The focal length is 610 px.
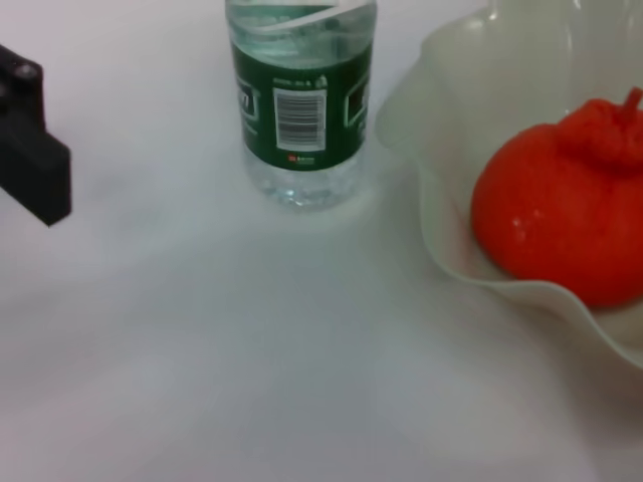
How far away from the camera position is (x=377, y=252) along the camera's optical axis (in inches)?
11.11

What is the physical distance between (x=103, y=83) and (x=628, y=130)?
28.1 cm

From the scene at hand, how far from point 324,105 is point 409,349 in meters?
0.11

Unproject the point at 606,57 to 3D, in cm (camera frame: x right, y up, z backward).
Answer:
(14.8, 9.8, -32.6)

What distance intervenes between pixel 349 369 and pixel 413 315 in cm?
3.8

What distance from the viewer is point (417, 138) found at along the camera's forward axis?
0.27m

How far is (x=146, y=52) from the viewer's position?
38.2 centimetres

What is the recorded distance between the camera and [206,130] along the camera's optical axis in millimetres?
336

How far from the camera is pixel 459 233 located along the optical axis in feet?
0.85

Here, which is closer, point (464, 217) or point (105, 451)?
point (105, 451)

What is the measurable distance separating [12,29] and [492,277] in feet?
1.12

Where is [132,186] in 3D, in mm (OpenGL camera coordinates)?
(-98, 28, -307)

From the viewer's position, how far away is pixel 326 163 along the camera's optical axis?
0.27 metres

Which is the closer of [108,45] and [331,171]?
[331,171]

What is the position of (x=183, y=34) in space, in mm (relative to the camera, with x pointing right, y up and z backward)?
(-93, 134, -396)

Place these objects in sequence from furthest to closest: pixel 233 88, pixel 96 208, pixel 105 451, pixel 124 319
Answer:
pixel 233 88 > pixel 96 208 > pixel 124 319 > pixel 105 451

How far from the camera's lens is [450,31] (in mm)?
299

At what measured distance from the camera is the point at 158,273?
27.2 centimetres

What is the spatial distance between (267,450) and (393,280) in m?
0.09

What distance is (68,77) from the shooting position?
36.3 centimetres

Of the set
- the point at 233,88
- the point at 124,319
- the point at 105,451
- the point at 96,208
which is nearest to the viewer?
the point at 105,451

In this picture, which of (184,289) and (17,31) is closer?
(184,289)

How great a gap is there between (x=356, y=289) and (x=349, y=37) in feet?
0.35
